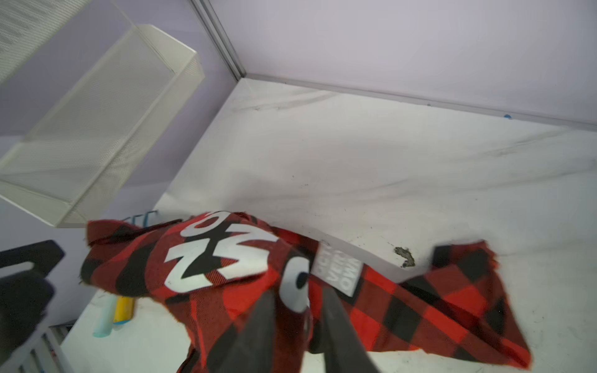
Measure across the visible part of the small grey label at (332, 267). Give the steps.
True span ≈ 6.3 cm
Opposite edges: (315, 259), (358, 280)
Apparent span = √((358 - 315)² + (280 - 259)²) = 48 px
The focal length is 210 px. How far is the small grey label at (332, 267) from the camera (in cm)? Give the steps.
Distance = focal length · true span / apparent span = 210 · 6.3 / 48 = 27.6 cm
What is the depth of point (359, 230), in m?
0.346
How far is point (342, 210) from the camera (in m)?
0.368
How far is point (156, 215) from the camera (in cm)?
48.4
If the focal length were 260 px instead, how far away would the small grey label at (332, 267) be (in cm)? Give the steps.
Distance = focal length · true span / apparent span = 260 · 6.3 / 48 = 34.1 cm
